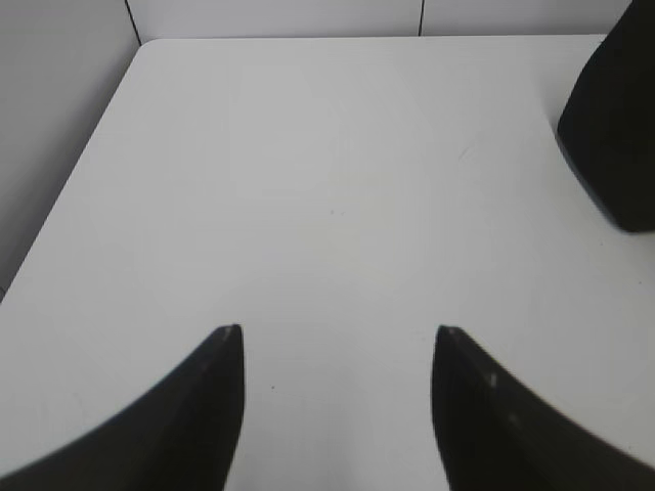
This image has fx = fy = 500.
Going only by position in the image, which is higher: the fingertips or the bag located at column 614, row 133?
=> The bag located at column 614, row 133.
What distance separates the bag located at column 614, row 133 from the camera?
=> 42.9 centimetres.
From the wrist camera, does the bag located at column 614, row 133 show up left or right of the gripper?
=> Right.
